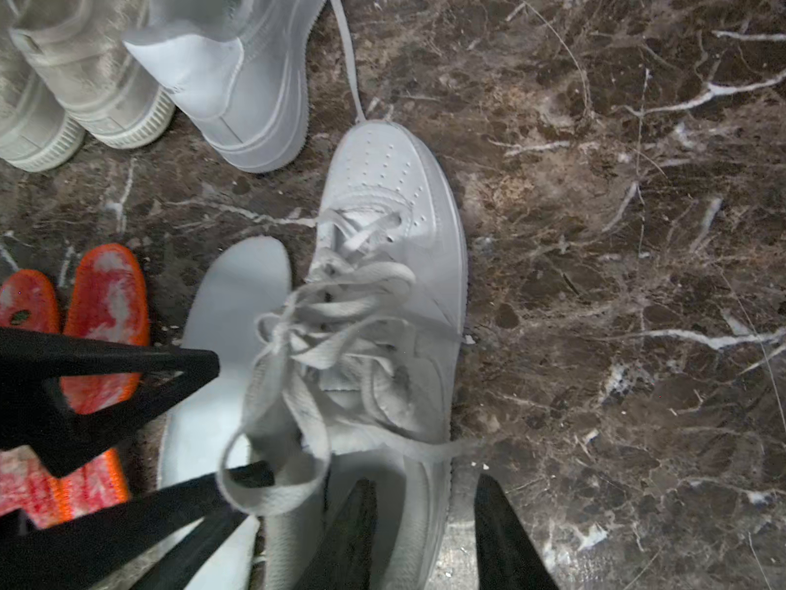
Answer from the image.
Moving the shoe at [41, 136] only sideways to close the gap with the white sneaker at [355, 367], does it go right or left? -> right
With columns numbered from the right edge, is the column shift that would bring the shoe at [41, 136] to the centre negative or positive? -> negative
